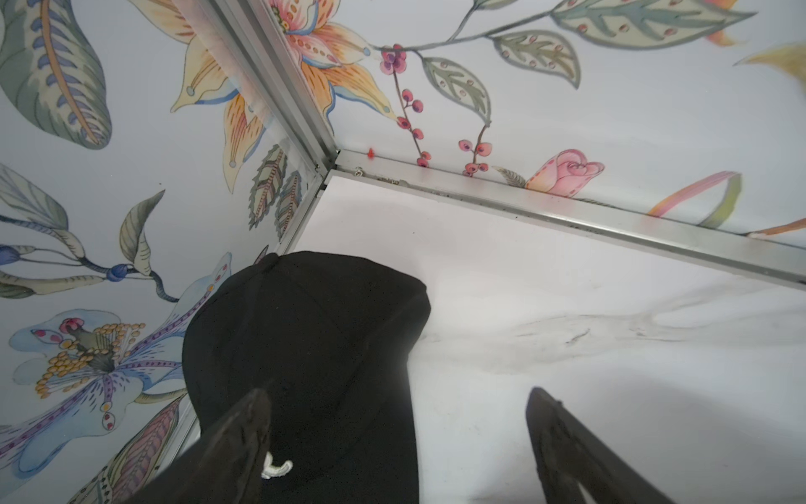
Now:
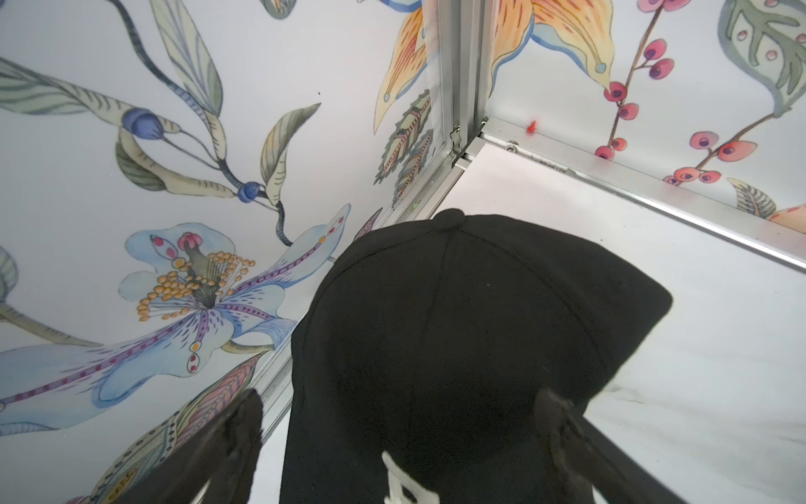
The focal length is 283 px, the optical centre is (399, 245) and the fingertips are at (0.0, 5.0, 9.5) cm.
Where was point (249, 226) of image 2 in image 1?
[128, 297]
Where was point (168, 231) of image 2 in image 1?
[47, 323]
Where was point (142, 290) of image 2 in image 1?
[36, 373]
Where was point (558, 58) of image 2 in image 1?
[359, 105]
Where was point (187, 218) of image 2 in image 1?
[63, 308]
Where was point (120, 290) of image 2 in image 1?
[14, 379]
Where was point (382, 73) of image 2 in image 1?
[220, 149]
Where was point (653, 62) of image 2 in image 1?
[411, 103]
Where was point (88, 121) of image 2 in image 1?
out of view
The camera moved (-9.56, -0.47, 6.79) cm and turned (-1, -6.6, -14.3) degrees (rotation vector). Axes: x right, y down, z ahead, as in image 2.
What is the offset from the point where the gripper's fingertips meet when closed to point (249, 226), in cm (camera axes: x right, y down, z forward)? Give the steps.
Same point in image 1: (128, 297)
Lens distortion: small
With the camera's turn undone = (128, 297) rotated by (1, 6.6, 14.3) degrees = (181, 229)
Shift in x = 181 - 249 = -68 px
Pixels from centre = 181 - 399 = -218 px
Depth = (focal length * move right - pixels from centre * move ahead) / shift = (283 * (-9.56) - (-218) * 6.79) / (-68) = (-2705.48 - (-1480.22)) / (-68) = -1225.26 / (-68) = 18.0 cm
Right of the camera = (x - centre x) * depth / focal length = (249 - 399) * 18.0 / 283 = -9.5 cm
Down from the camera = (y - centre y) * depth / focal length = (226 - 245) * 18.0 / 283 = -1.2 cm
From the fingertips = (right, down, depth) - fingertips = (-9.5, -1.2, 18.0) - (0.0, 5.0, 9.5) = (-9.5, -6.2, 8.5) cm
Is that point where the fingertips would close? no
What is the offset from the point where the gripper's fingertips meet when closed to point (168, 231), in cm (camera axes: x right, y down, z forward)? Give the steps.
Same point in image 1: (47, 323)
Lens distortion: small
With the camera's turn undone = (47, 323) rotated by (1, 6.6, 14.3) degrees = (114, 234)
Shift in x = 114 - 168 = -54 px
Pixels from centre = 114 - 399 = -285 px
Depth = (focal length * move right - pixels from centre * move ahead) / shift = (283 * (-9.56) - (-285) * 6.79) / (-54) = (-2705.48 - (-1935.15)) / (-54) = -770.33 / (-54) = 14.3 cm
Right of the camera = (x - centre x) * depth / focal length = (168 - 399) * 14.3 / 283 = -11.7 cm
Down from the camera = (y - centre y) * depth / focal length = (231 - 245) * 14.3 / 283 = -0.7 cm
From the fingertips = (right, down, depth) - fingertips = (-11.7, -0.7, 14.3) - (0.0, 5.0, 9.5) = (-11.7, -5.7, 4.8) cm
Is that point where the fingertips would close? no
